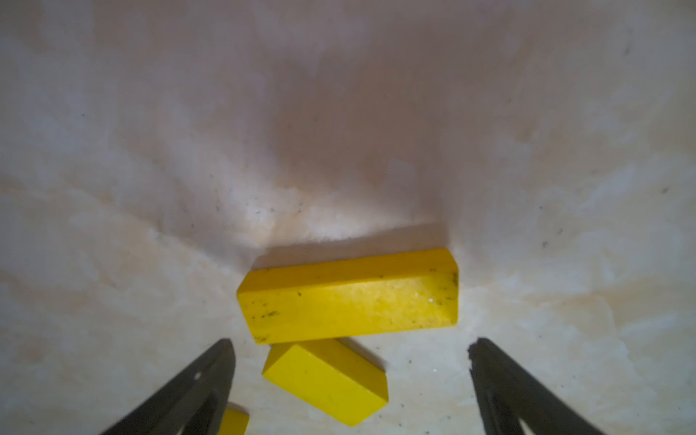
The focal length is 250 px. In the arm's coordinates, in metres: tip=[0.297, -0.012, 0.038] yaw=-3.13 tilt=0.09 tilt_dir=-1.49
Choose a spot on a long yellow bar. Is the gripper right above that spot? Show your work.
Long yellow bar: pixel (348, 298)
Where the gripper would land: (351, 328)
Offset right in the picture ≈ -0.001 m
Offset up in the picture ≈ 0.015 m
Picture right, in the arm's axes = (cos(yaw), sin(yaw)) = (cos(-3.13), sin(-3.13)) = (-1.000, -0.012)
Picture up, in the arm's axes = (-sin(yaw), cos(yaw)) = (0.012, -1.000)
Move = offset right × picture right + offset up × picture up = -0.001 × (-1.000, -0.012) + 0.015 × (0.012, -1.000) = (0.001, -0.015) m
Target = tip + move = (0.297, -0.012) + (0.001, -0.015) = (0.298, -0.027) m
Length of the move = √(0.001² + (-0.015)²) = 0.015 m
Lined up (within 0.02 m)? 0.015 < 0.02, so yes
